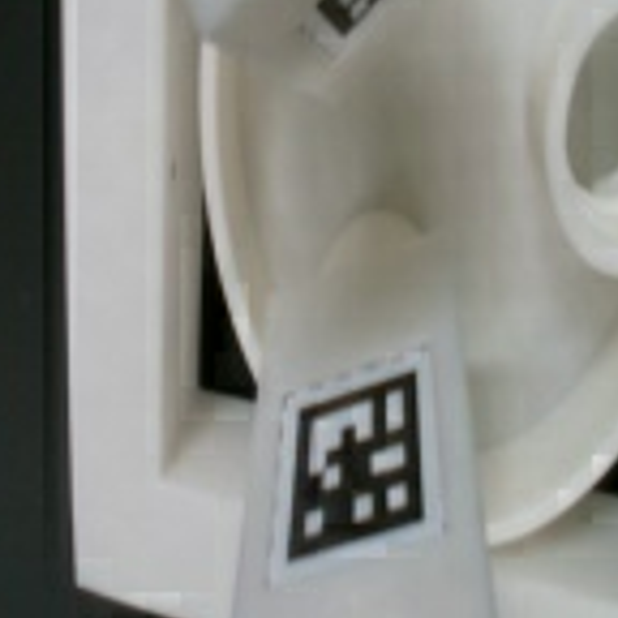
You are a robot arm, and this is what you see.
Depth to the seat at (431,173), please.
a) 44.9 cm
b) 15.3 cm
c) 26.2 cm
b
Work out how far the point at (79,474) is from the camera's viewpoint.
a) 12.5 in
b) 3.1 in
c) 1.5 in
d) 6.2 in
d
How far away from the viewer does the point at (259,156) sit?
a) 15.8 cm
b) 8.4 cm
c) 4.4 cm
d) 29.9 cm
a
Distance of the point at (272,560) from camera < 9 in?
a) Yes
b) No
a
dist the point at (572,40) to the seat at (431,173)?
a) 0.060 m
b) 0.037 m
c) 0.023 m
b
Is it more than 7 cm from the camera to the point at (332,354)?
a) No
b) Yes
b
